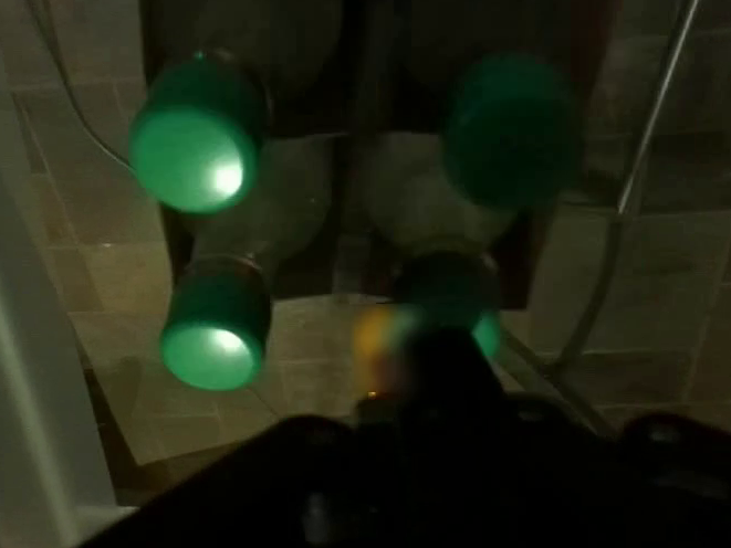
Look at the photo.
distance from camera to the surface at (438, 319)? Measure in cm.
17.8 centimeters

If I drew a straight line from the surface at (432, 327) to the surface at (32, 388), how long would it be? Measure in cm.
38.8 centimeters

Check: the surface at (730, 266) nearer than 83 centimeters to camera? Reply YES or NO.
NO

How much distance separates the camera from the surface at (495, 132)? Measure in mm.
158 millimeters

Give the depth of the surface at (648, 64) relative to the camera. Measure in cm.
115.0 centimeters

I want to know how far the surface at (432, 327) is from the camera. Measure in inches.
6.9 inches

